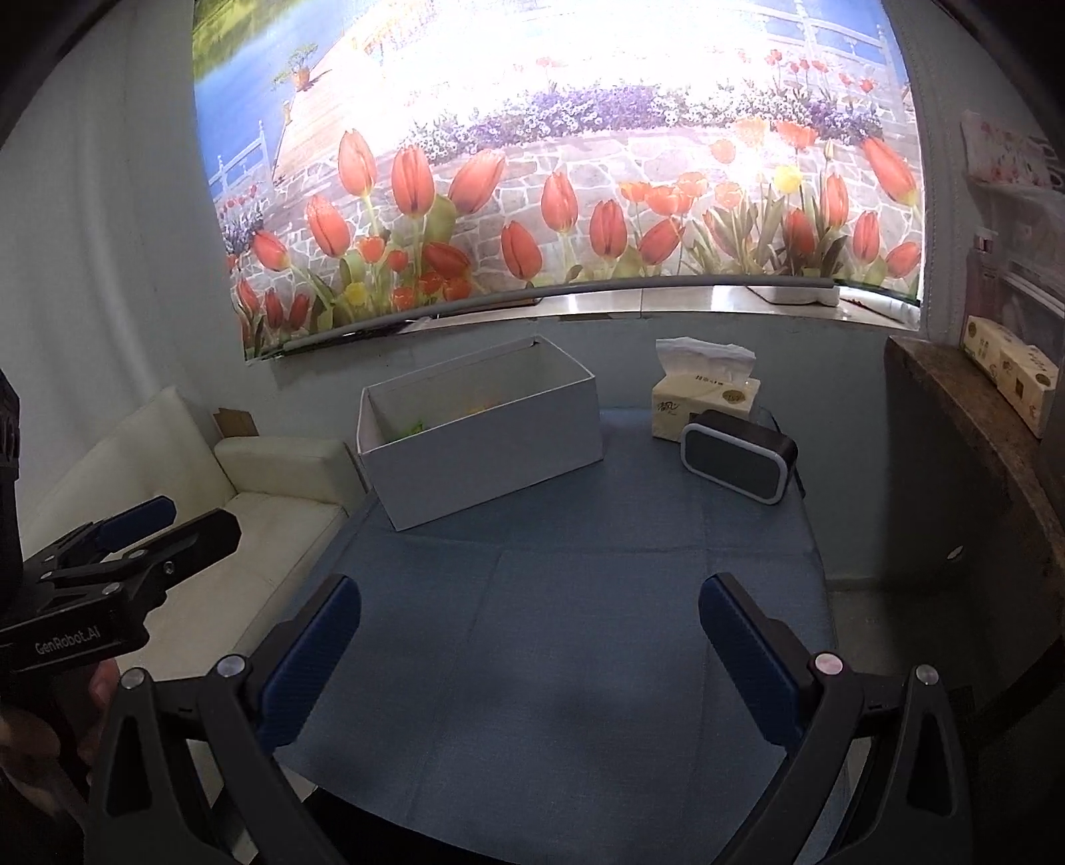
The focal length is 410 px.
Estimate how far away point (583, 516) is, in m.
0.46
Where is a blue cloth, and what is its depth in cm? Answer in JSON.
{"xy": [530, 694], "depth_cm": 29.3}
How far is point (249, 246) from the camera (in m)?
0.66
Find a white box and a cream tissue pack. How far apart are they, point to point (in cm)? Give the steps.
White box: pixel (508, 416), depth ~ 45.5 cm
Cream tissue pack: pixel (704, 373), depth ~ 48.7 cm
Difference in the image plane ~ 25.8 cm
Depth difference = 48.7 - 45.5 = 3.2 cm
Total distance = sqrt(difference in the image plane**2 + depth difference**2) = sqrt(25.8**2 + 3.2**2) = 26.0 cm
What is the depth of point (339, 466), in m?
0.99
